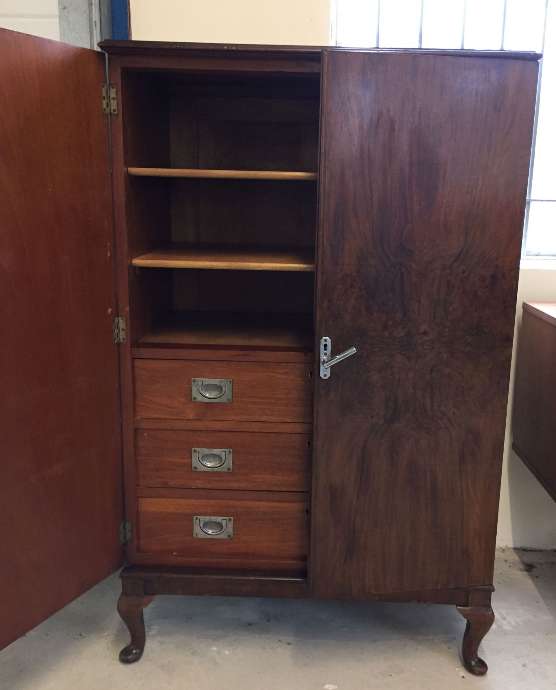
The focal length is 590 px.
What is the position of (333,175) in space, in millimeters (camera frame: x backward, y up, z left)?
(-1517, 435, -141)

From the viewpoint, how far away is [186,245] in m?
2.15

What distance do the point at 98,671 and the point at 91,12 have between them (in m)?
2.16

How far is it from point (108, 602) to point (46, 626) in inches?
8.6

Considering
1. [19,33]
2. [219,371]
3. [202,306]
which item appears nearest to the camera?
[19,33]

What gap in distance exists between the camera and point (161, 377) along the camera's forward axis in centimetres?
176

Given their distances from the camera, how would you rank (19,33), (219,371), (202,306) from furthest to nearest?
(202,306)
(219,371)
(19,33)

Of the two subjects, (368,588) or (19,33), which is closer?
(19,33)

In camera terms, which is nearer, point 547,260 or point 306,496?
point 306,496

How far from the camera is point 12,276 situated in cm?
143

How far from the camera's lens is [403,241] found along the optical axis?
1560 mm

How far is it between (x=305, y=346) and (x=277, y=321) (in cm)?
37

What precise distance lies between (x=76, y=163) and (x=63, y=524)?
98 centimetres

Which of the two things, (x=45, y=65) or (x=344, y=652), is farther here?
(x=344, y=652)

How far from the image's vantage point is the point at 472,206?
5.05ft

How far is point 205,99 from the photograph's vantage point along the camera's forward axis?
6.98 feet

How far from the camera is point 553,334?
6.54 feet

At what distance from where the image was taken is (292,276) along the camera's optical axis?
2254mm

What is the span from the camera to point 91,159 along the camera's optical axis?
1.57 metres

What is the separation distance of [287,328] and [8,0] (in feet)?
5.05

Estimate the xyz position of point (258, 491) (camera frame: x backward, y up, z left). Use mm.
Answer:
(-1815, -449, 59)

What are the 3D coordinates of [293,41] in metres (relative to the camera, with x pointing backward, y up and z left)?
(-2.09, 1.07, -0.05)

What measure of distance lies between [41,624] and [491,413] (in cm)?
165
